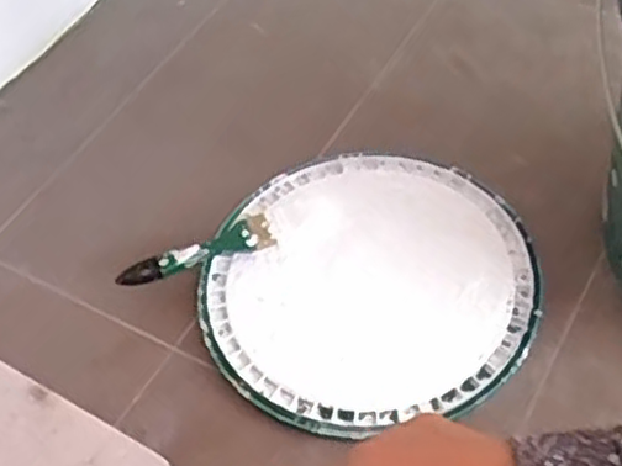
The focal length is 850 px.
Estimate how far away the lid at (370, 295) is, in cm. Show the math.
Edge pixels: (196, 295), (542, 295)
Actual span ≈ 31.7 cm
Span in the image = 542 - 196 = 346 px
Distance from the camera = focal length × actual span / span in the image = 850 × 31.7 / 346 = 77.9 cm
